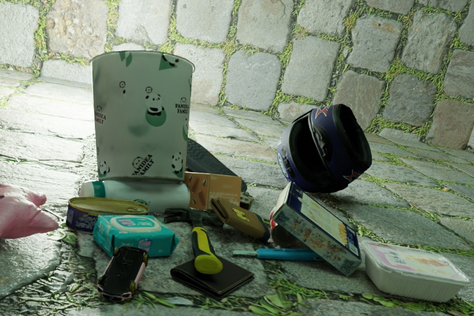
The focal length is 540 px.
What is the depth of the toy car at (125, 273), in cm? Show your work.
Opposite edges: (134, 247), (110, 300)
Physical size across the line of sight ≈ 8.6 cm
Size in the image = √((134 - 110)² + (300 - 247)²) = 58 px
Depth = focal length · physical size / size in the image = 540 · 8.6 / 58 = 80.1 cm
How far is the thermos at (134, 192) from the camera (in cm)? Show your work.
Opposite edges: (78, 192), (190, 198)
Physical size across the line of sight ≈ 22.7 cm
Size in the image = √((190 - 78)² + (198 - 192)²) = 112 px
Depth = focal length · physical size / size in the image = 540 · 22.7 / 112 = 109.4 cm
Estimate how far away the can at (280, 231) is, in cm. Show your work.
Opposite edges: (270, 213), (295, 242)
Physical size across the line of sight ≈ 8.0 cm
Size in the image = √((295 - 270)² + (242 - 213)²) = 38 px
Depth = focal length · physical size / size in the image = 540 · 8.0 / 38 = 113.7 cm
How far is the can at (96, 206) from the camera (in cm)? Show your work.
Opposite edges: (66, 212), (148, 212)
Physical size across the line of sight ≈ 14.9 cm
Size in the image = 148 - 66 = 82 px
Depth = focal length · physical size / size in the image = 540 · 14.9 / 82 = 98.1 cm
